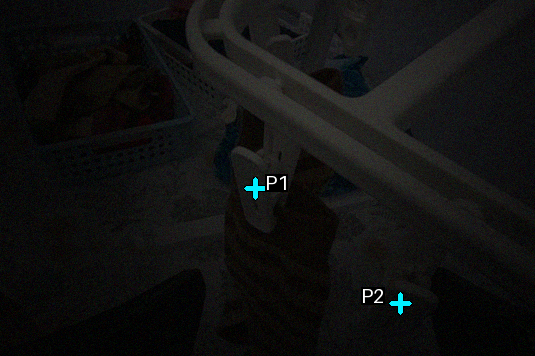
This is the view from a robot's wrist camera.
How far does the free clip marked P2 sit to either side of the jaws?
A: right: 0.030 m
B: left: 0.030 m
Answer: A
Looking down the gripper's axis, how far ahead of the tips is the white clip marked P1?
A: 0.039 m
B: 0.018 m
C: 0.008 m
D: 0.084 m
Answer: A
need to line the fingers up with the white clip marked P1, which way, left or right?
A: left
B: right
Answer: A
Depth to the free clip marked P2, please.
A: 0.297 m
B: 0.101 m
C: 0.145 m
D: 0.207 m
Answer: C
